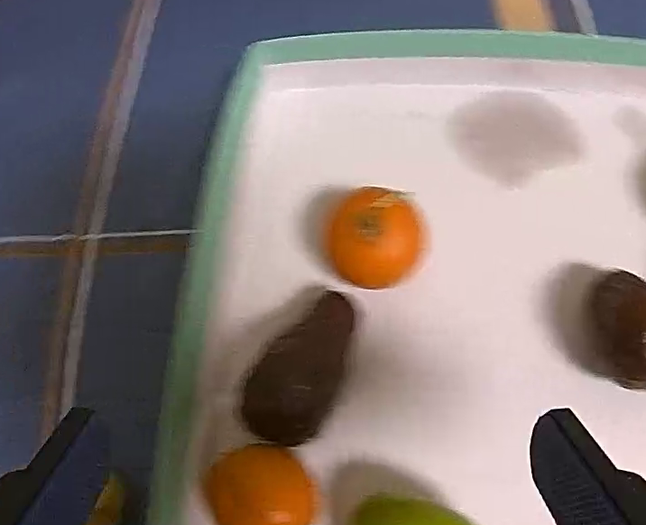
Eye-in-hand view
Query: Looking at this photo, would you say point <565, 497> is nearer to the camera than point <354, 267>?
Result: Yep.
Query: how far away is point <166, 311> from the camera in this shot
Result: 210 millimetres.
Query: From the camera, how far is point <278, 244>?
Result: 212 millimetres.
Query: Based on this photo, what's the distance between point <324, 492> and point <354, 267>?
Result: 75 millimetres.
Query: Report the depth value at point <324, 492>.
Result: 170 millimetres.
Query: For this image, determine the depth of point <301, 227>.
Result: 213 millimetres.
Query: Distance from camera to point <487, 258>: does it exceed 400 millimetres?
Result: Nope.
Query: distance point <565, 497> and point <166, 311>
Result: 162 millimetres.
